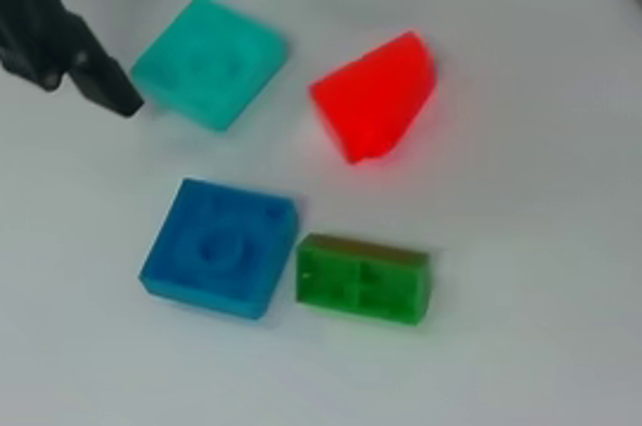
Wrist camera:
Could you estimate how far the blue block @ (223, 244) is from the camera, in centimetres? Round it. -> 36 cm.
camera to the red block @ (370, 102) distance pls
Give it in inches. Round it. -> 15 in.
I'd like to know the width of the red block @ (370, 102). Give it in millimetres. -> 33 mm.
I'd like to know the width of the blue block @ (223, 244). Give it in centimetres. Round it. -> 3 cm.
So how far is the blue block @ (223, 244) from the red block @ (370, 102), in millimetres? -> 53 mm.
